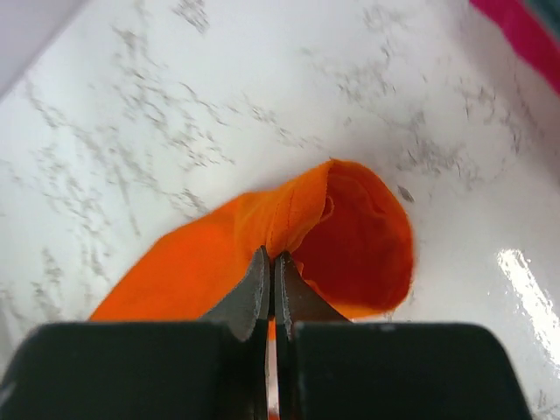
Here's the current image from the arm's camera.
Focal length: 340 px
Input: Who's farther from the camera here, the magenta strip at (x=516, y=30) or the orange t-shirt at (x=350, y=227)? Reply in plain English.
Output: The orange t-shirt is the more distant one.
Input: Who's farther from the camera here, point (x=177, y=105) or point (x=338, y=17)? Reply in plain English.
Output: Point (x=177, y=105) is the more distant one.
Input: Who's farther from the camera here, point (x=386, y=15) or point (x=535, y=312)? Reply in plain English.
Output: Point (x=386, y=15) is the more distant one.
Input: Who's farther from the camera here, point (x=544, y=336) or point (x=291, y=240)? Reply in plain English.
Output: Point (x=544, y=336) is the more distant one.
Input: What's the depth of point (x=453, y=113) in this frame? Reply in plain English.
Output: About 21.2 cm.
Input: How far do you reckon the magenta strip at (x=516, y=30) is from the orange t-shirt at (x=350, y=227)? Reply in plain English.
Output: Approximately 13.1 cm.
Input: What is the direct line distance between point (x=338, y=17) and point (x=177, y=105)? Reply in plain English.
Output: About 15.8 cm apart.
